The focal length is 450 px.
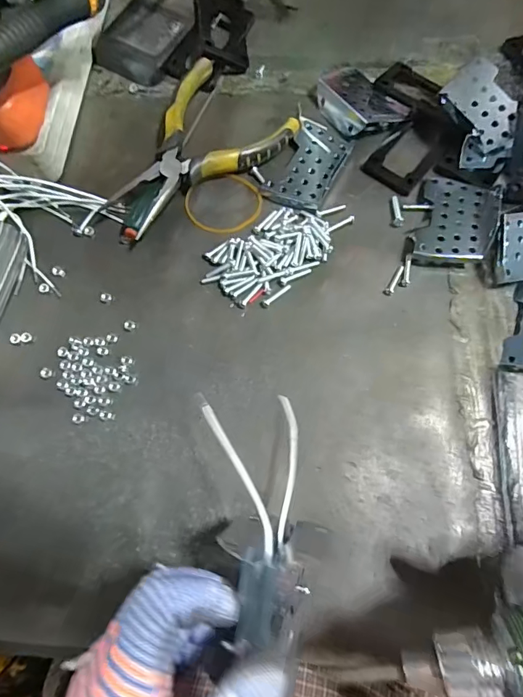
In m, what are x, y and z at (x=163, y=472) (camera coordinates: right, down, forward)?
(-0.061, 0.077, 0.276)

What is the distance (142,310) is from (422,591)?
0.798 ft

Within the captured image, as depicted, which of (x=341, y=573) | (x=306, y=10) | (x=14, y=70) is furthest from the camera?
(x=306, y=10)

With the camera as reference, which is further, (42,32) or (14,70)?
(14,70)

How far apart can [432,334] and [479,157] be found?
140 millimetres

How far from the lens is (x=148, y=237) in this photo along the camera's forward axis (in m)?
0.327

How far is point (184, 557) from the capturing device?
0.856 feet

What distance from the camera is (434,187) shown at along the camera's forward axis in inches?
12.78

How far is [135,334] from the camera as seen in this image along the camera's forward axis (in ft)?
0.995

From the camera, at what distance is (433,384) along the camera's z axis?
0.285m

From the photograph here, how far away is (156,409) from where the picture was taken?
288mm

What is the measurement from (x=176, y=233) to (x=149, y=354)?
9.4cm

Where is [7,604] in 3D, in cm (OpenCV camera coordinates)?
(-14.9, 15.0, 26.2)

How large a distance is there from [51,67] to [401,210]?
28.3 cm

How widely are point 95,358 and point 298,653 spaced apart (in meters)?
0.212

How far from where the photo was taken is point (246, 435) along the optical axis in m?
0.278

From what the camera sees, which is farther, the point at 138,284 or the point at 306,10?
the point at 306,10

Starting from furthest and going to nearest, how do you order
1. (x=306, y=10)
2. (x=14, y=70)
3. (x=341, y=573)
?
(x=306, y=10)
(x=14, y=70)
(x=341, y=573)

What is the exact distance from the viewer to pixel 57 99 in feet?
1.083

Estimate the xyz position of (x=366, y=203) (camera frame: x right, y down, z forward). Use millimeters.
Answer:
(78, -107, 329)

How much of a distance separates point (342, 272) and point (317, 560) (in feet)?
0.608

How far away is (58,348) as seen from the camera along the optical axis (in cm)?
29.8

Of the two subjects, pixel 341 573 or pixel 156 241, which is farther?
pixel 156 241
